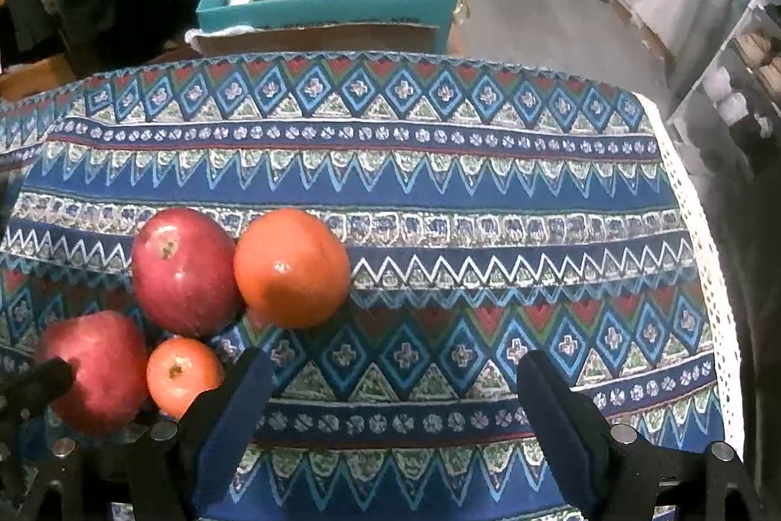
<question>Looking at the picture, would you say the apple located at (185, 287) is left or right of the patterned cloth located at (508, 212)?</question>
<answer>left</answer>
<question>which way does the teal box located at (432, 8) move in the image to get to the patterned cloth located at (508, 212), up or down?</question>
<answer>down</answer>
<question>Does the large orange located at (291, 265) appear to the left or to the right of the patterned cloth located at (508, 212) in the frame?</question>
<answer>left</answer>
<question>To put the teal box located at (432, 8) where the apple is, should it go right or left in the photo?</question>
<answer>left</answer>
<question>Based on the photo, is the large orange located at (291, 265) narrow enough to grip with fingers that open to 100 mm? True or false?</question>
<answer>true</answer>
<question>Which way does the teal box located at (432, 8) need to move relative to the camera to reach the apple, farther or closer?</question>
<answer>closer</answer>
